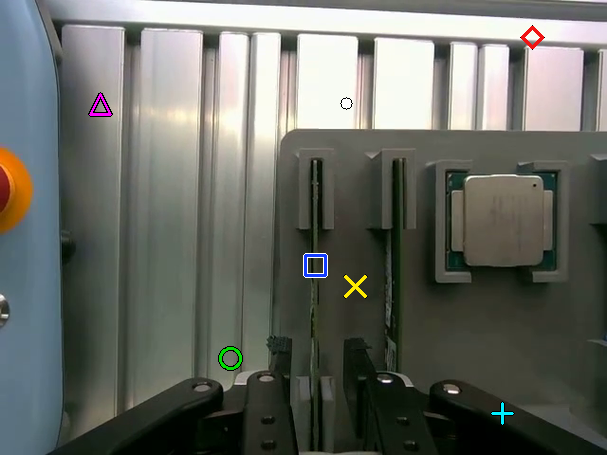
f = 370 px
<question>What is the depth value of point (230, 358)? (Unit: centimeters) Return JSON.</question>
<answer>{"value_cm": 19.3}</answer>
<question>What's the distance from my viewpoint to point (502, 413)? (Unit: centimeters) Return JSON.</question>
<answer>{"value_cm": 8.6}</answer>
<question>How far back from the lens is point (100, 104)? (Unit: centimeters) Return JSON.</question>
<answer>{"value_cm": 18.8}</answer>
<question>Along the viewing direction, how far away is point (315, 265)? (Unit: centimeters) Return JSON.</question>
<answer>{"value_cm": 16.7}</answer>
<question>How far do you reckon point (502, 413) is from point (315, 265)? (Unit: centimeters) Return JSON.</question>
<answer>{"value_cm": 9.5}</answer>
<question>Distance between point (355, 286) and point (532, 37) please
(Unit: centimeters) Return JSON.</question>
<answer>{"value_cm": 16.0}</answer>
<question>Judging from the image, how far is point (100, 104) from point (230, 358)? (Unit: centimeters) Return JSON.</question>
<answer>{"value_cm": 14.6}</answer>
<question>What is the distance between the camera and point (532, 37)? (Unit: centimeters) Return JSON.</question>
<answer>{"value_cm": 19.4}</answer>
